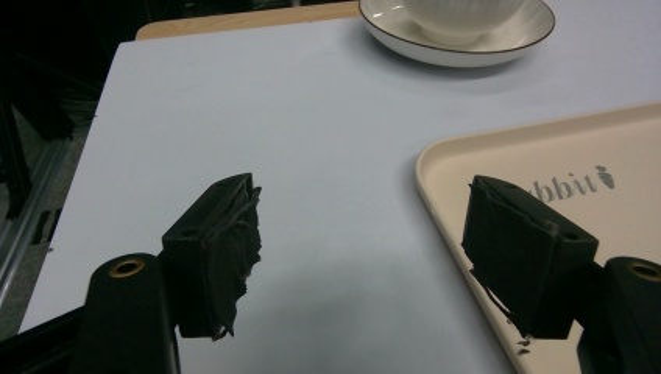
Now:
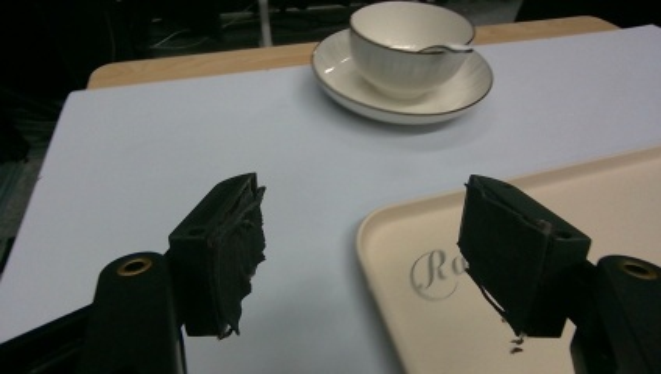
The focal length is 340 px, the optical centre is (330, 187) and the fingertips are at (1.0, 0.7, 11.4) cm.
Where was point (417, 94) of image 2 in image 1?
[473, 37]
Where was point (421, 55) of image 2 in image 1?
out of view
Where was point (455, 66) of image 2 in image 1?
[515, 4]
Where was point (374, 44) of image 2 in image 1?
out of view
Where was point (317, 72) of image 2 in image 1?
[364, 16]
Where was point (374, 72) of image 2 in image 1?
[428, 12]
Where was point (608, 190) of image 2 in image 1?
out of view
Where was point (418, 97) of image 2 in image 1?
[475, 41]
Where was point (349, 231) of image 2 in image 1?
[407, 167]
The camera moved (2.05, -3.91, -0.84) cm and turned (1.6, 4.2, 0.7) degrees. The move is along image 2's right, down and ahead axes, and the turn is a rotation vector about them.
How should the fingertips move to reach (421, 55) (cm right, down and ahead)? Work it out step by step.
Same point in image 1: out of view, so can't triangulate
Depth by eye ≈ 27.1 cm
Right of the camera = (x - centre x) · depth / focal length = (421 - 330) · 27.1 / 340 = 7.3 cm
Down from the camera = (y - centre y) · depth / focal length = (55 - 187) · 27.1 / 340 = -10.5 cm
Offset = (right, down, depth) - fingertips = (7.3, -10.5, 27.1) - (1.0, 0.7, 11.4) = (6.3, -11.2, 15.7) cm
Would the fingertips close on that exact spot? no
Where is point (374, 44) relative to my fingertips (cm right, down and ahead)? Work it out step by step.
Same point in image 1: out of view, so can't triangulate
Depth by eye ≈ 27.9 cm
Right of the camera = (x - centre x) · depth / focal length = (374 - 330) · 27.9 / 340 = 3.6 cm
Down from the camera = (y - centre y) · depth / focal length = (44 - 187) · 27.9 / 340 = -11.7 cm
Offset = (right, down, depth) - fingertips = (3.6, -11.7, 27.9) - (1.0, 0.7, 11.4) = (2.6, -12.4, 16.5) cm
Would the fingertips close on that exact spot? no
